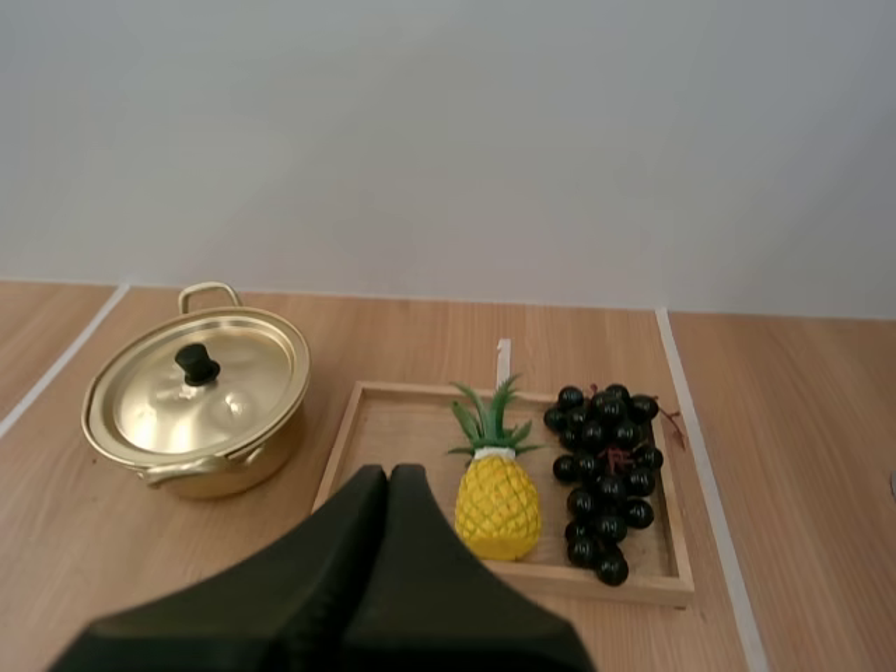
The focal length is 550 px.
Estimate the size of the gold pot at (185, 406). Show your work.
True span ≈ 16.5 cm
Edge pixels: (129, 345), (291, 450)
Span in the image = √((291 − 129)² + (450 − 345)²) = 193 px
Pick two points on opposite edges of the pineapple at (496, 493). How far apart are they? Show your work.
True span ≈ 10.7 cm
Edge pixels: (490, 404), (501, 559)
Span in the image = √((501 − 490)² + (559 − 404)²) = 155 px
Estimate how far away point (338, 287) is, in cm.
60.6
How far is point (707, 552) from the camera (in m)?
0.38
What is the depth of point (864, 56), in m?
0.40
